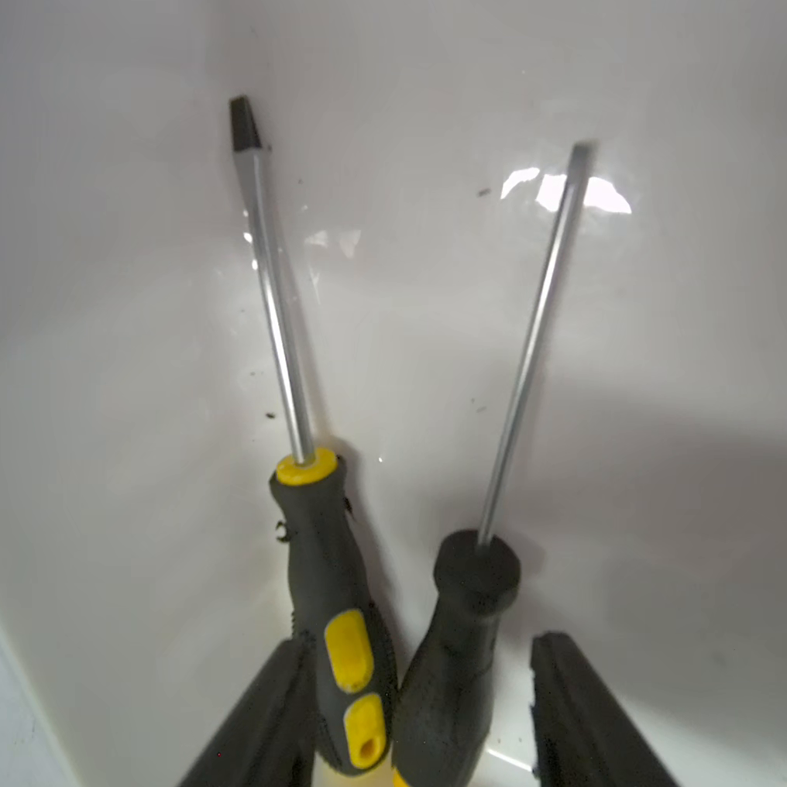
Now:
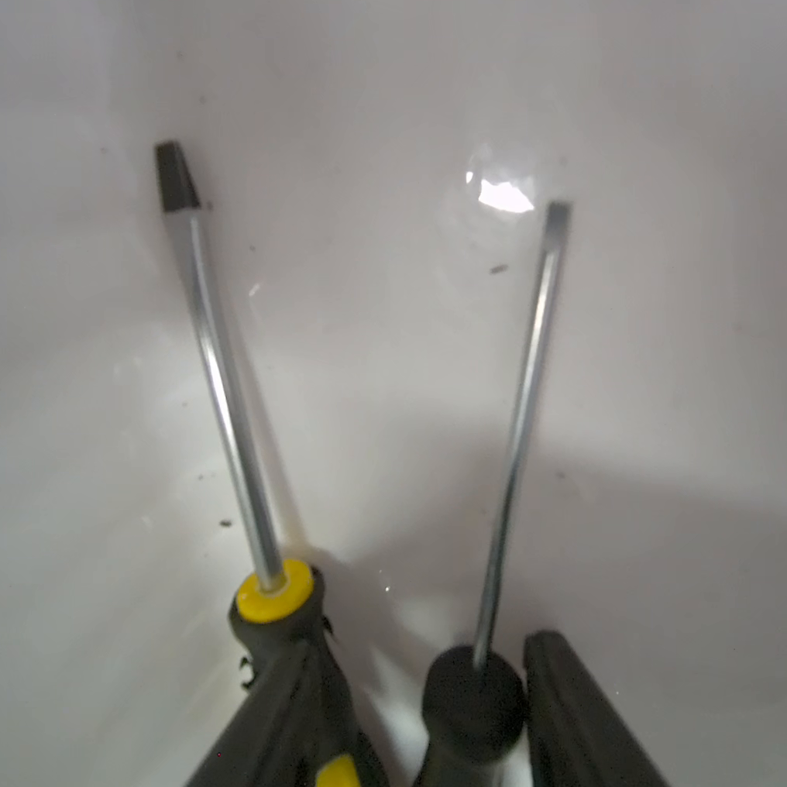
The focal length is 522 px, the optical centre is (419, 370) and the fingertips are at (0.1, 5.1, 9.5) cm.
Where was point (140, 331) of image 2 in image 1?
[209, 248]
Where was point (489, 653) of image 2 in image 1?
[491, 536]
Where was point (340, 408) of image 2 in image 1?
[372, 324]
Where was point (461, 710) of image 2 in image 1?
[466, 573]
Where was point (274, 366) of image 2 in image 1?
[313, 281]
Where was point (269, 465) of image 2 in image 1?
[307, 368]
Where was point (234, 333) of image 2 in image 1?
[282, 252]
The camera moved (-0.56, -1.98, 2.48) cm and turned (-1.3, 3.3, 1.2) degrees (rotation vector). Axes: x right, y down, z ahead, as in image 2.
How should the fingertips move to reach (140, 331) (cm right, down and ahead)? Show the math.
Same point in image 1: (209, 248)
Lens distortion: small, but non-square pixels can throw off triangulation
Depth ≈ 8.3 cm
Right of the camera = (x − centre x) × depth ÷ focal length = (140 − 419) × 8.3 ÷ 522 = -4.4 cm
Down from the camera = (y − centre y) × depth ÷ focal length = (331 − 370) × 8.3 ÷ 522 = -0.6 cm
From the fingertips = (right, down, depth) − fingertips = (-4.4, -0.6, 8.3) − (0.1, 5.1, 9.5) = (-4.5, -5.7, -1.2) cm
If I closed now, would that point be between the fingertips? no
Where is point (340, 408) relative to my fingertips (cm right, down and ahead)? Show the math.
Same point in image 1: (372, 324)
Lens distortion: small, but non-square pixels can throw off triangulation
Depth ≈ 8.6 cm
Right of the camera = (x − centre x) × depth ÷ focal length = (340 − 419) × 8.6 ÷ 522 = -1.3 cm
Down from the camera = (y − centre y) × depth ÷ focal length = (408 − 370) × 8.6 ÷ 522 = 0.6 cm
From the fingertips = (right, down, depth) − fingertips = (-1.3, 0.6, 8.6) − (0.1, 5.1, 9.5) = (-1.4, -4.5, -0.9) cm
If I closed now, would that point be between the fingertips? no
